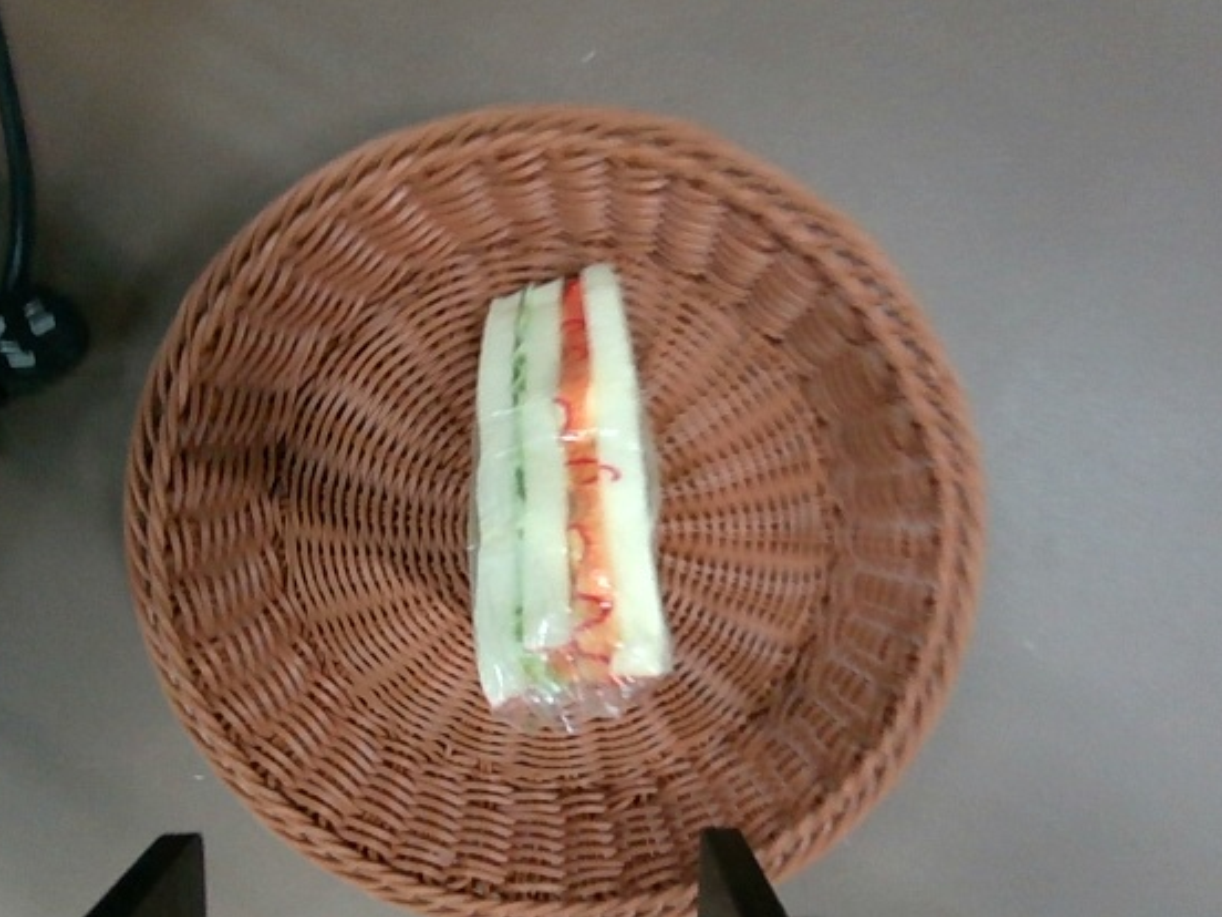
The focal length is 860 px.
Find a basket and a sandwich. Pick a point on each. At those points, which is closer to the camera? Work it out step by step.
Basket: at (304, 517), depth ≈ 33.1 cm
Sandwich: at (570, 495), depth ≈ 24.0 cm
Comparison: 24.0 < 33.1
Closer to the camera: sandwich
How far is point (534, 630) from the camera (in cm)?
22.4
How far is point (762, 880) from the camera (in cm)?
12.5
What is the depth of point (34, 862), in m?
0.374
